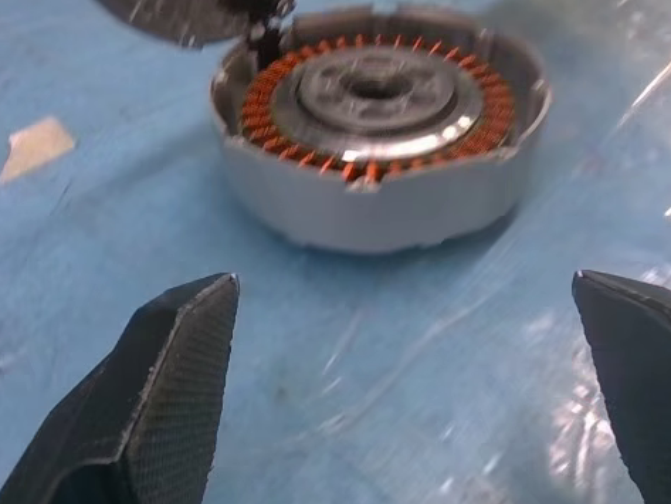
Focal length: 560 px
closest between the spot at pixel (3, 263) and the spot at pixel (362, 250): The spot at pixel (362, 250).
closest between the spot at pixel (580, 490) and the housing seen at (380, 127): The spot at pixel (580, 490).
closest between the spot at pixel (346, 389) and the spot at pixel (643, 494): The spot at pixel (643, 494).
closest between the spot at pixel (193, 286) and the spot at pixel (270, 217): The spot at pixel (193, 286).
3D dist the spot at pixel (3, 263) to the housing seen at (380, 127): 11.7 cm.
line length the spot at pixel (643, 494) to the spot at pixel (193, 286): 7.5 cm.
